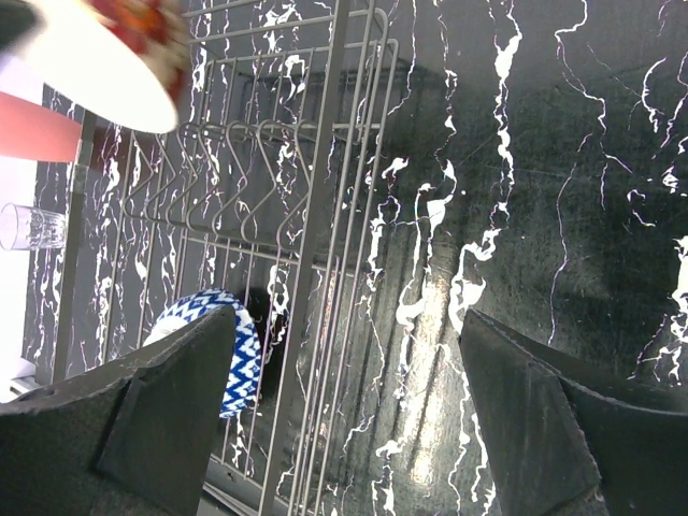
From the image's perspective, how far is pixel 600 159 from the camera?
0.244 m

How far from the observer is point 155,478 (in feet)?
0.294

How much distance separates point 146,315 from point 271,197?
228 millimetres

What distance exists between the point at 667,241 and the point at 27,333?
82.0 cm

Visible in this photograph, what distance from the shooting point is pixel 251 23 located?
409mm

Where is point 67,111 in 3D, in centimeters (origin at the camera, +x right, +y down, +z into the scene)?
(-41.5, -22.4, 61.5)

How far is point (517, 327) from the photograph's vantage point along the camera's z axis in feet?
0.871

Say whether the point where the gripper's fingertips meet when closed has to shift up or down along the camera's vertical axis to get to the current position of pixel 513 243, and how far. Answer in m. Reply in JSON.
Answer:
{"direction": "up", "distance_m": 0.032}

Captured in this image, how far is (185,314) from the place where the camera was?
344 millimetres

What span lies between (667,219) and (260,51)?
0.358 m

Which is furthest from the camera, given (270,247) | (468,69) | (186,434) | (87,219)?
(87,219)

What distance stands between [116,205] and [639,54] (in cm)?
54.7

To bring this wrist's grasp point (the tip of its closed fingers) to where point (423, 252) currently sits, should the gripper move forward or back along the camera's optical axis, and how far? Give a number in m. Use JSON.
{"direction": "forward", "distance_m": 0.153}

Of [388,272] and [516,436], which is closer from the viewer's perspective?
[516,436]

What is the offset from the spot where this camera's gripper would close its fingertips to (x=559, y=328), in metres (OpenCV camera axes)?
(0.129, 0.020, 0.103)

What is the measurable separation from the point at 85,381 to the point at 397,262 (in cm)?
24.7

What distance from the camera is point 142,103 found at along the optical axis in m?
0.244

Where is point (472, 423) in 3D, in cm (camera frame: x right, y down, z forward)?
(8.3, 10.7, 27.9)

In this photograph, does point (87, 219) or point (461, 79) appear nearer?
point (461, 79)

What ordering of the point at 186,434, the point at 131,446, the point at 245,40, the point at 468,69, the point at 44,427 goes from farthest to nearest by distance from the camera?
the point at 245,40, the point at 468,69, the point at 186,434, the point at 131,446, the point at 44,427

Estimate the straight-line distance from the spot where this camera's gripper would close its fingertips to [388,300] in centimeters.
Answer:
17.0

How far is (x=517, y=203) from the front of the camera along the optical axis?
26.8 cm

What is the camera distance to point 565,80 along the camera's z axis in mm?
255

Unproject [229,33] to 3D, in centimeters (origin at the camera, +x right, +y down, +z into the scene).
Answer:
(-12.0, -23.1, 42.1)

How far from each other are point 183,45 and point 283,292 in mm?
208

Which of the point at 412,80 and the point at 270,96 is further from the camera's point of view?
the point at 270,96

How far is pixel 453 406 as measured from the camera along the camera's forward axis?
0.286m
